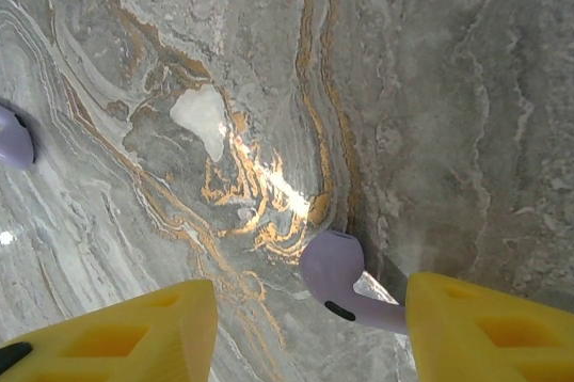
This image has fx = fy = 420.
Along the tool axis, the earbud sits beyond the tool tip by 0.7 centimeters.
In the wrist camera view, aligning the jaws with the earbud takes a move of 0.6 centimeters right and 0.0 centimeters up.
